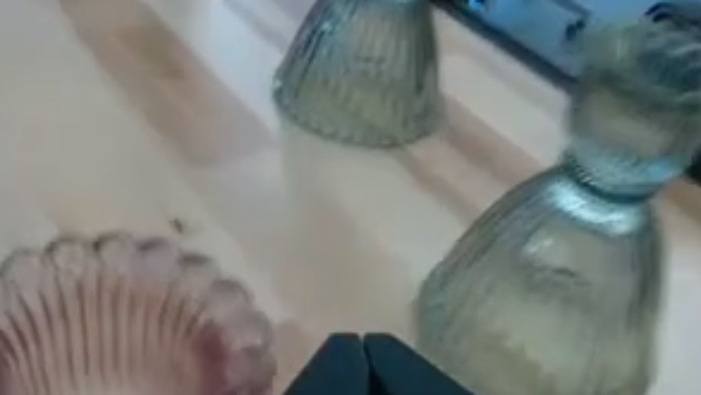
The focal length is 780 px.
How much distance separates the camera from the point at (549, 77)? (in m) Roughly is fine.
~0.37 metres

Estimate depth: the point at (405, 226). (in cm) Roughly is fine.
~27 centimetres

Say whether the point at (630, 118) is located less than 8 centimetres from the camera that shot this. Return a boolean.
false

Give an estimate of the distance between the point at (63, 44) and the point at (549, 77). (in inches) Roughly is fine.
~9 inches

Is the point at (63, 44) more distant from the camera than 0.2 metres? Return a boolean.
true

